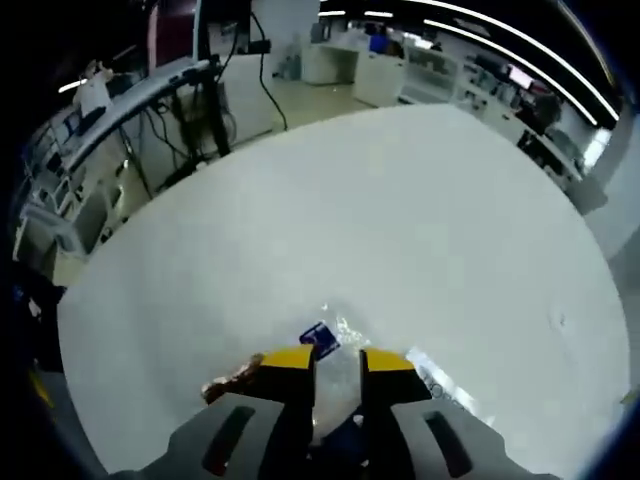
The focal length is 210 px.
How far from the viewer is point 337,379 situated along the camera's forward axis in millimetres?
122

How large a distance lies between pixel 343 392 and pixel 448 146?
0.396 m

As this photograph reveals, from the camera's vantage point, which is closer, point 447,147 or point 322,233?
point 322,233

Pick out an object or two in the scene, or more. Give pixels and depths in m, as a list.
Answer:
- gold sachet (228,386): 0.110 m
- blue label (322,339): 0.134 m

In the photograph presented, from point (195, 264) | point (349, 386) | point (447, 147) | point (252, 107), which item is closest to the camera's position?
point (349, 386)

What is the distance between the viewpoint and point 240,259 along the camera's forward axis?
6.43 inches

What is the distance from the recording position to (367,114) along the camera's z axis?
0.342 metres

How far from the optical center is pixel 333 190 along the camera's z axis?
213 millimetres

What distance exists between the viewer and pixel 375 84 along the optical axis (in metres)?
1.740

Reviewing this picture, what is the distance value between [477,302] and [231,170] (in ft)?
0.989

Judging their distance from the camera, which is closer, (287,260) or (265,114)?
(287,260)

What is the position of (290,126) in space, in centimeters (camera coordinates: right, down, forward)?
(-38.8, -111.8, 164.9)

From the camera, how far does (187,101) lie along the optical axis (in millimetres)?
867

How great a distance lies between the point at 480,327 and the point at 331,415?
14.1 cm

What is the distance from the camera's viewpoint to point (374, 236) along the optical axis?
0.185 m

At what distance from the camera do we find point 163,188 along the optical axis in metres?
1.128

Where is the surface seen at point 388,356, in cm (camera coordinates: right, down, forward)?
(2.7, 5.2, 9.3)

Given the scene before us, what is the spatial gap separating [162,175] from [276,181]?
155.7 cm
